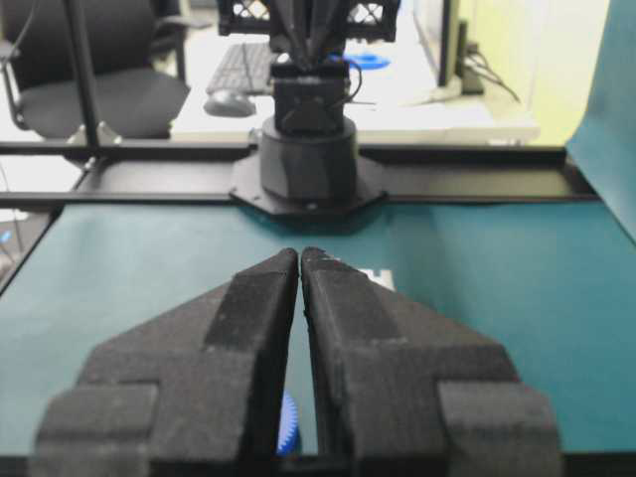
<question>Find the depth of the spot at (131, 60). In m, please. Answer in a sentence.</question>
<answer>The estimated depth of the spot at (131, 60) from the camera is 2.079 m.</answer>
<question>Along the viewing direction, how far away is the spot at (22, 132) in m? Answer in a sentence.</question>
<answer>Relative to the camera, the spot at (22, 132) sits at a depth of 1.871 m.</answer>
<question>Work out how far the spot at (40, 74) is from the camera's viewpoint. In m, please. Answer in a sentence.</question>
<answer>In camera coordinates, the spot at (40, 74) has a depth of 1.995 m.</answer>
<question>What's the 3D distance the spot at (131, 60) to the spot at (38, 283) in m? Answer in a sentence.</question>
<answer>The Euclidean distance from the spot at (131, 60) to the spot at (38, 283) measures 1.580 m.</answer>
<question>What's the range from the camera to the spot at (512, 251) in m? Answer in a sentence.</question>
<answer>The distance from the camera to the spot at (512, 251) is 0.727 m.</answer>
